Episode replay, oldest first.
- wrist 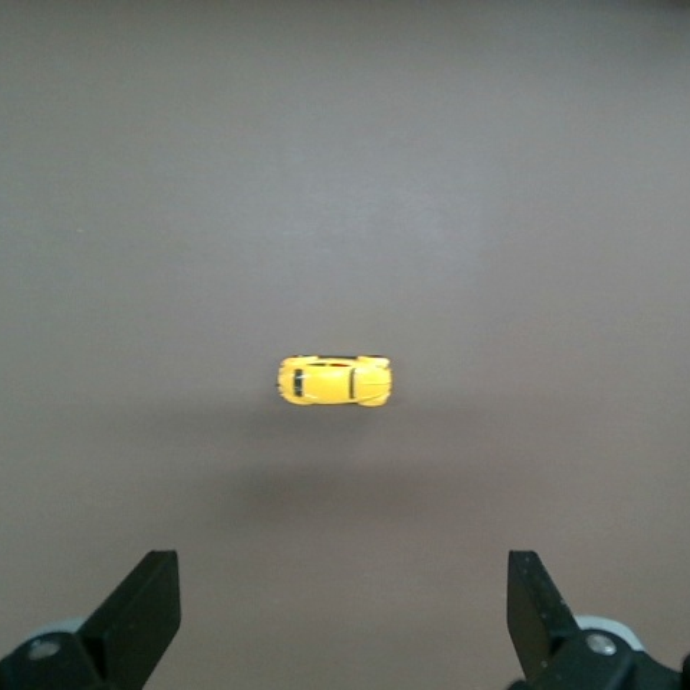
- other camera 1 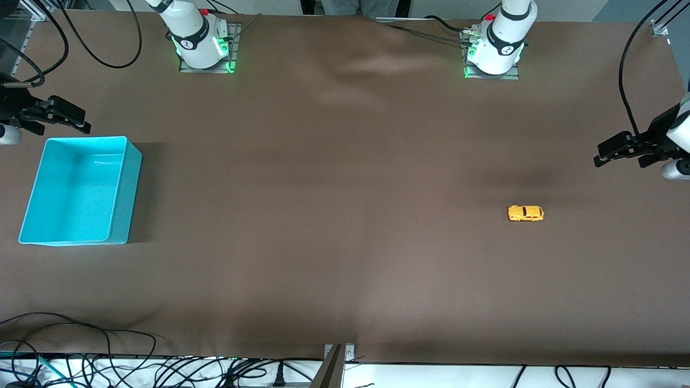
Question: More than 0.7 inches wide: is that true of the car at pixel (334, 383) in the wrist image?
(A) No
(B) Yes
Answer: B

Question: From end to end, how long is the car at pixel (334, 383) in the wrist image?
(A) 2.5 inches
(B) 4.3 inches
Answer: B

